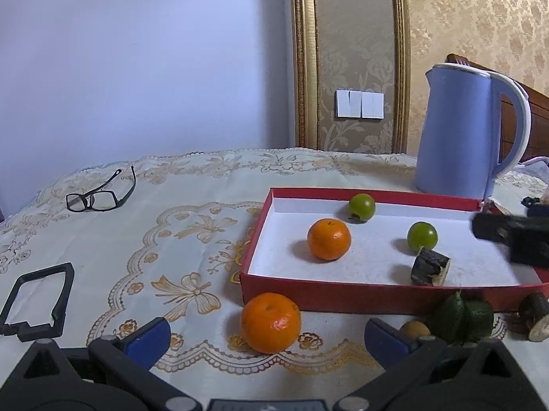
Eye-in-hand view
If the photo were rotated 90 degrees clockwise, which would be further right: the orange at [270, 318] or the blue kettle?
The blue kettle.
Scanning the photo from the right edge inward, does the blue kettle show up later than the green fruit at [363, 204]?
No.
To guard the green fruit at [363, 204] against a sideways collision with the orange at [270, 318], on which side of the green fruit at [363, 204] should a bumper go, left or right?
Left.
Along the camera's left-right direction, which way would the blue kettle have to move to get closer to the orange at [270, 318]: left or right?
Left.
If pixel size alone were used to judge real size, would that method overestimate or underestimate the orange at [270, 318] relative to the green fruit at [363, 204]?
Overestimate.
